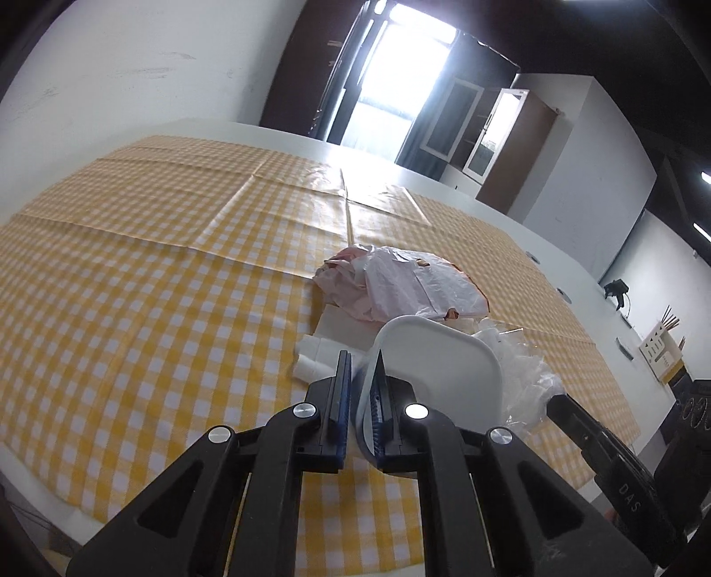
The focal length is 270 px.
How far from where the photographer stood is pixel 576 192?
1865mm

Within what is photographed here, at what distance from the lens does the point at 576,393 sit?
0.298m

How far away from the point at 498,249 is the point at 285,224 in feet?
1.856

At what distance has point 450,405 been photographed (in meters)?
0.112

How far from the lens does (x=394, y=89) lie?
2.707m

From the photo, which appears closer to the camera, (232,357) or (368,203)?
(232,357)

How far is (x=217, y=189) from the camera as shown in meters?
0.374

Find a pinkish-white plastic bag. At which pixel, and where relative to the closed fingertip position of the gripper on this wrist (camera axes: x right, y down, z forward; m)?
[400, 284], offset (0.036, -0.043, 0.104)

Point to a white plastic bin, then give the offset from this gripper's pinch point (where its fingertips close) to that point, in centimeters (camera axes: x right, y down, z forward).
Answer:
(438,368), offset (3.6, -0.2, -1.6)

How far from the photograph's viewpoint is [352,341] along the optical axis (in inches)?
8.97

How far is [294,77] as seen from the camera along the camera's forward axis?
5.514ft

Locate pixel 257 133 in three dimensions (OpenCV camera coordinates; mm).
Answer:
(-347, -554, 775)

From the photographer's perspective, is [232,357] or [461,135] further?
[461,135]

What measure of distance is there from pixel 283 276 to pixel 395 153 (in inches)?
139.77

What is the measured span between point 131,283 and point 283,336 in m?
0.158

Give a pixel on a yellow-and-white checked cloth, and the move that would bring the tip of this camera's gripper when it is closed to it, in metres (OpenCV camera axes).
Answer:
(155, 310), offset (-0.169, -0.021, 0.051)

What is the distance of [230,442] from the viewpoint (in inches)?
2.41

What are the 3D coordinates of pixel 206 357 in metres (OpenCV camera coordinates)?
(-0.112, 0.047, 0.175)

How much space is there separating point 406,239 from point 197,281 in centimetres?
34.3

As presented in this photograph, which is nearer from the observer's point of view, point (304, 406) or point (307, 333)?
point (304, 406)
